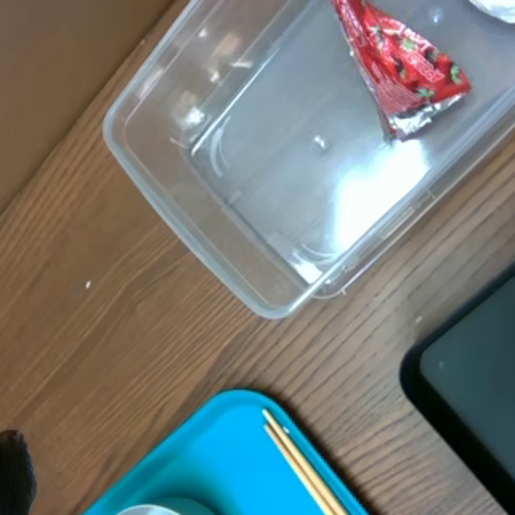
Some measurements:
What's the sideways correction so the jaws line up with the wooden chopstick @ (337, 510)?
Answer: It's 4.5cm right.
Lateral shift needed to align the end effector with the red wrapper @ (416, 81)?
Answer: It comes to 9.4cm right.
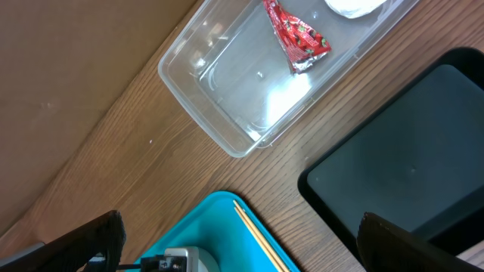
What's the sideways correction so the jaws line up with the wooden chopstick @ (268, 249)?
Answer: It's 4.6cm right.
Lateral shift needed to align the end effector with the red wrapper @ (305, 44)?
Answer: It comes to 9.6cm right.
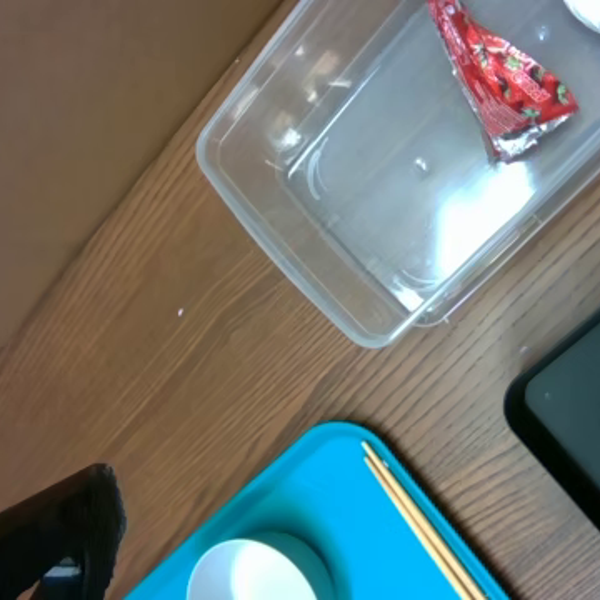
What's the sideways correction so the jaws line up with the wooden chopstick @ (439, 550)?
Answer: It's 4.5cm right.
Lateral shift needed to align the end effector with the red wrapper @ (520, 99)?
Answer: It comes to 9.4cm right.
